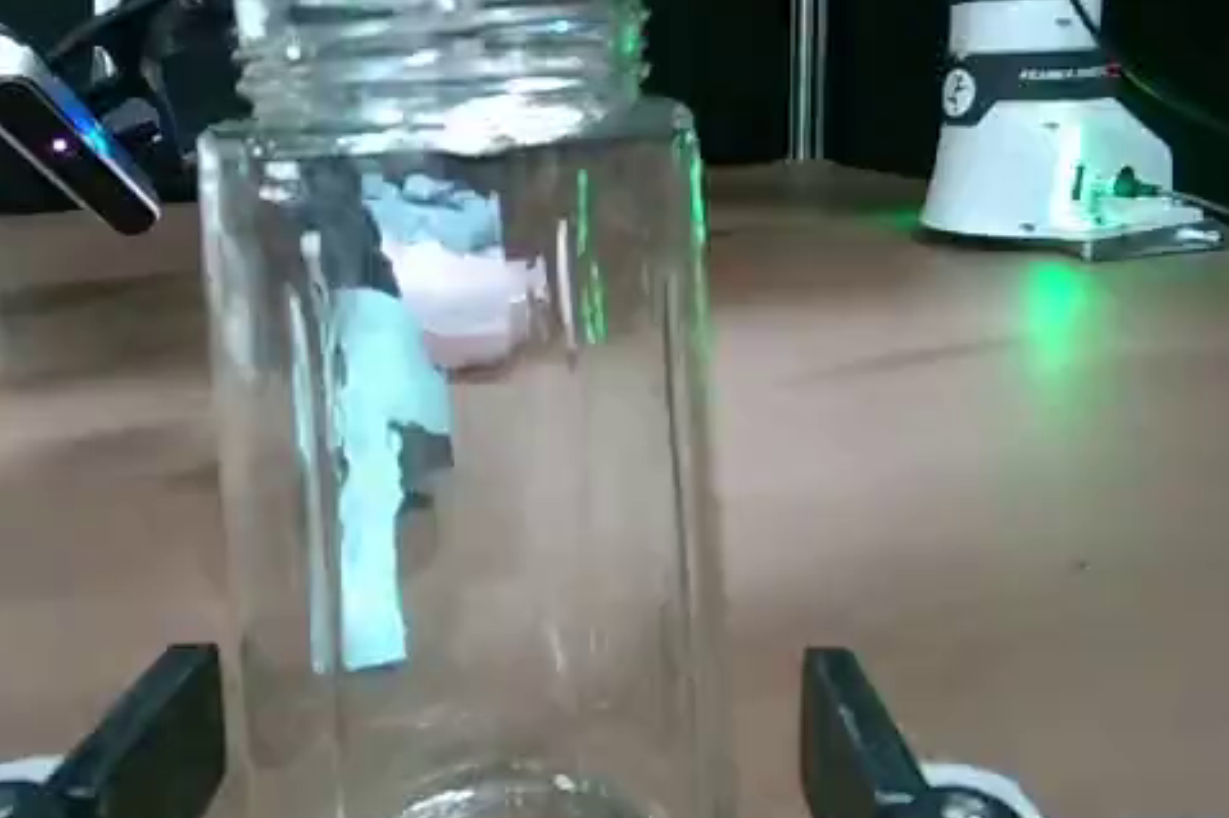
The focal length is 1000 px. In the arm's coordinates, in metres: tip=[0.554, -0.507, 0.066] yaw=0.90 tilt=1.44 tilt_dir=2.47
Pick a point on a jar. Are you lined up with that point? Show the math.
Jar: pixel (452, 450)
Spot straight below the gripper: (518, 659)
Error right in the picture ≈ -0.003 m
Error up in the picture ≈ -0.023 m (measured in the arm's xy plane; from this camera angle, the point appears above the landing spot)
Picture right, in the arm's axes = (cos(yaw), sin(yaw)) = (cos(0.90), sin(0.90)) = (0.622, 0.783)
Picture up, in the arm's axes = (-sin(yaw), cos(yaw)) = (-0.783, 0.622)
Move = error right × picture right + error up × picture up = -0.003 × (0.622, 0.783) + (-0.023) × (-0.783, 0.622) = (0.016, -0.017) m
New position = tip + move = (0.554, -0.507) + (0.016, -0.017) = (0.570, -0.524) m
Length of the move = √(0.016² + (-0.017)²) = 0.023 m
Lined up (within 0.02 m)? 0.023 ≥ 0.02, so no
